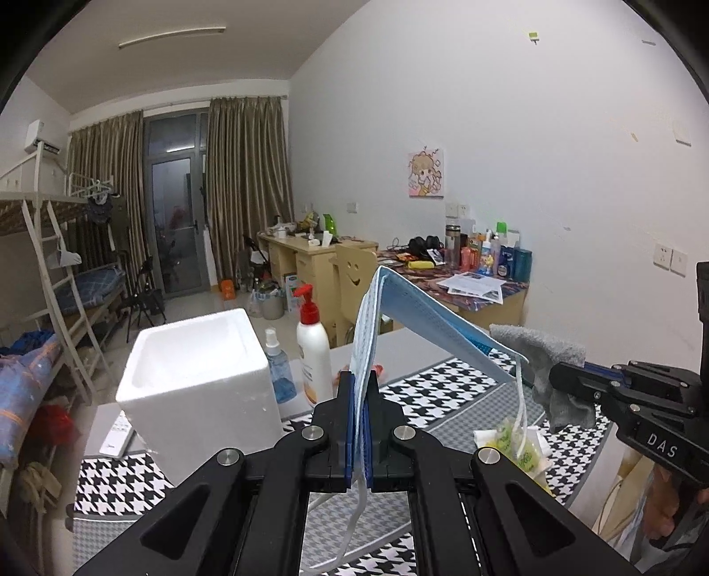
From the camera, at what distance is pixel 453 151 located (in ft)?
4.18

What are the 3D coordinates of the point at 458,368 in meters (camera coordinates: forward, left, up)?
(0.512, -0.205, -0.119)

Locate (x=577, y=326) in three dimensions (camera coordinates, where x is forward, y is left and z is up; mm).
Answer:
(919, -982, -77)

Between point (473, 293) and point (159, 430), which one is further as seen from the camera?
point (473, 293)

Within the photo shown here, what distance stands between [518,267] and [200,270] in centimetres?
371.9

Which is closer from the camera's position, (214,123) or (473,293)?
(473,293)

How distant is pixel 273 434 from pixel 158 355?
8.14 inches

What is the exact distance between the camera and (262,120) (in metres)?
2.97

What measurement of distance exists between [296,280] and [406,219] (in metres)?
1.26

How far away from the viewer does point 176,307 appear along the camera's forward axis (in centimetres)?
291.1

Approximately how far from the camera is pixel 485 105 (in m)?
1.00

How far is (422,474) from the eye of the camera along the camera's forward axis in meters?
0.06

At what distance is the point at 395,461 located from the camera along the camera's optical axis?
72 millimetres

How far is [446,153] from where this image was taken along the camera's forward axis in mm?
1318

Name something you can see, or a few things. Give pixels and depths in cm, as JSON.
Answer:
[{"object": "red-topped pump bottle", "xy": [312, 349], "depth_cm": 36.9}, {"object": "blue face mask", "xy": [425, 319], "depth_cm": 13.0}, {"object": "spray bottle", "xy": [277, 367], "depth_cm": 41.0}, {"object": "white foam box", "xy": [194, 377], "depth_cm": 22.6}]

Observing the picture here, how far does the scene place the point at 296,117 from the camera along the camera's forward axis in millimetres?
2932

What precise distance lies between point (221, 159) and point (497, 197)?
334.3cm

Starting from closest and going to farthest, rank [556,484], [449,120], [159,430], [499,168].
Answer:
[159,430] → [556,484] → [499,168] → [449,120]
